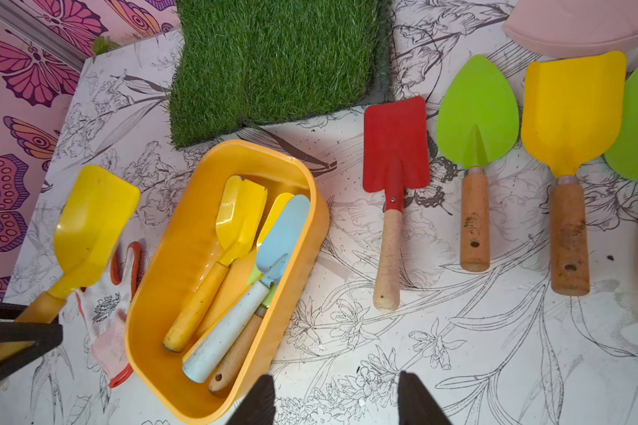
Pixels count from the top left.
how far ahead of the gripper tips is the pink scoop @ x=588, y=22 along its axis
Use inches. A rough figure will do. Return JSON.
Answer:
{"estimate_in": 10}
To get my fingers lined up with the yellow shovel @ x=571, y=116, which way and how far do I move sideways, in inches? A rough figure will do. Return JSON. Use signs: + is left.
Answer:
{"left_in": -8}
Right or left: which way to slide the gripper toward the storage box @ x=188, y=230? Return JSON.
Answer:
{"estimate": "left"}
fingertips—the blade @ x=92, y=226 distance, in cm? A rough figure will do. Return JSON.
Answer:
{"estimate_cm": 21}
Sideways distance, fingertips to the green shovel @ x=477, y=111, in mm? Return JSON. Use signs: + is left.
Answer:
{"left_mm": -133}
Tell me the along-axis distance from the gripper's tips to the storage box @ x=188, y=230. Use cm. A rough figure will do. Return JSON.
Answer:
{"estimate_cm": 22}
